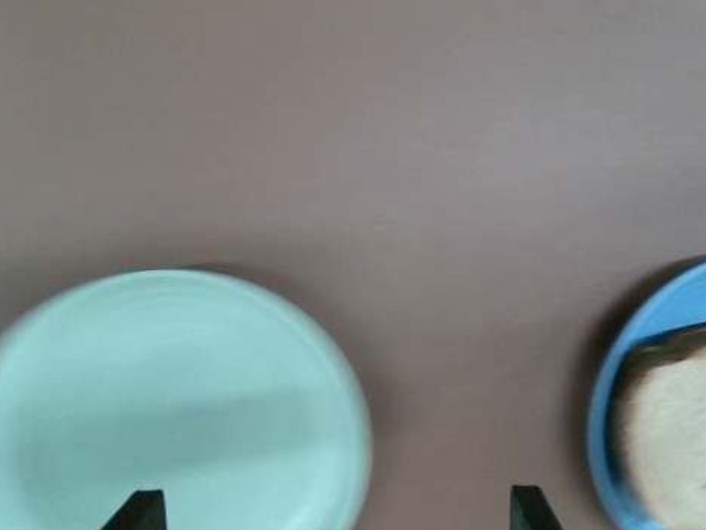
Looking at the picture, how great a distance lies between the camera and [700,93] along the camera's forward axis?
33.2cm

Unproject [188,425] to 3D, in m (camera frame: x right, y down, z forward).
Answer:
(-0.090, 0.089, 0.322)

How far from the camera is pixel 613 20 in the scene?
0.324 meters

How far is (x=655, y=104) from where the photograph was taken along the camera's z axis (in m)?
0.330

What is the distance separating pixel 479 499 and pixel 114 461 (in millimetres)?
212

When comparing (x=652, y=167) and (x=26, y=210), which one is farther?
(x=652, y=167)

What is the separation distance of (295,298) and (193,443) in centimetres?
9.9

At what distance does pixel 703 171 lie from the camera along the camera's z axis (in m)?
0.337

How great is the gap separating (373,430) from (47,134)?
237 millimetres

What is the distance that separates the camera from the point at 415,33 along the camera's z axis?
1.037 feet

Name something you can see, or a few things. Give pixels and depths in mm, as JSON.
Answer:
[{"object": "mint-green plate", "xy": [156, 440], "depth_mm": 321}, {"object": "blue plate", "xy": [607, 472], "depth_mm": 334}]

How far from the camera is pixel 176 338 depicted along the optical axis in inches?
12.37

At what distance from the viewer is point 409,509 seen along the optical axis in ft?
1.125

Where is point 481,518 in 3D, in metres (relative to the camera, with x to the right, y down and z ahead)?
(0.079, 0.155, 0.347)

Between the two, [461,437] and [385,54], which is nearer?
[385,54]

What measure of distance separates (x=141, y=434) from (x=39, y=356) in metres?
0.067

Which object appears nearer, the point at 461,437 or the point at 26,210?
the point at 26,210

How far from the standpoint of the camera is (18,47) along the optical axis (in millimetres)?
302
